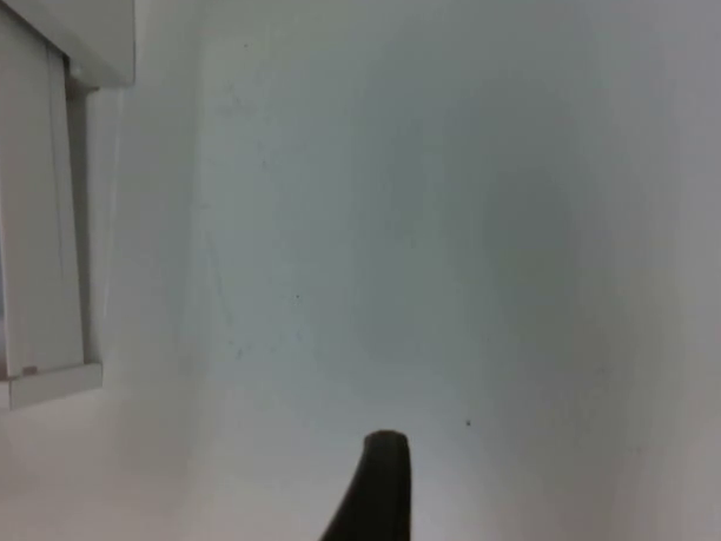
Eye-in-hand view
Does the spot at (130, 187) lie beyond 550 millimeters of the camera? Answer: No
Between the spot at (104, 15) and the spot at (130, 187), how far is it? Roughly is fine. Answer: 83 millimeters
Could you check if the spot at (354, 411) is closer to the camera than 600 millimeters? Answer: Yes
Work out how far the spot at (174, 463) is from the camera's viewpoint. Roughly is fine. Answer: 345 millimeters
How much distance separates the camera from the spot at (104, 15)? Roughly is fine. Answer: 350 millimeters
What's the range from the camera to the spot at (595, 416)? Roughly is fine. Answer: 324 millimeters
